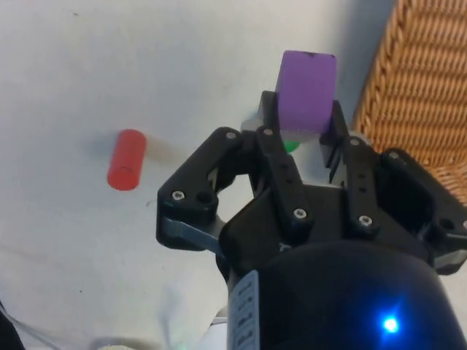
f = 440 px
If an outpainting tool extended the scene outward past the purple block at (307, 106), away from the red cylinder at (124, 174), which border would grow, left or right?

Right.

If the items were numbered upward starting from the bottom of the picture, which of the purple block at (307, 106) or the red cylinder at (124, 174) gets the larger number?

The purple block.

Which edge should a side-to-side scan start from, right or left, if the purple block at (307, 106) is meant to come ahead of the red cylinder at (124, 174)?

Right.

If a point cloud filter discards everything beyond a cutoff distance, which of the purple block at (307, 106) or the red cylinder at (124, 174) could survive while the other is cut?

The purple block.

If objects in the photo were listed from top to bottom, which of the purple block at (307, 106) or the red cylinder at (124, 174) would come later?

The red cylinder.

